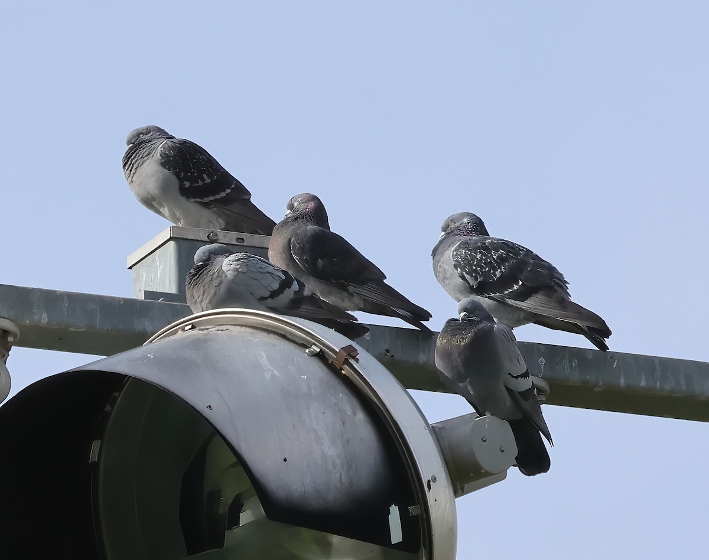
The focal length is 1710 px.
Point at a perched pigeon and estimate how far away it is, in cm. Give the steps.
Location: (509, 280)
Opposite edges: (439, 238), (605, 338)
Size in the image = √((605 − 439)² + (338 − 238)²) = 194 px
Actual size ≈ 28.0 cm
Distance from the camera = focal length × actual size ÷ size in the image = 1710 × 28.0 ÷ 194 = 246.8 cm
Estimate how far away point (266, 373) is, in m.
1.120
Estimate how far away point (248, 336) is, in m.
1.147
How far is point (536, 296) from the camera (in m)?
2.394
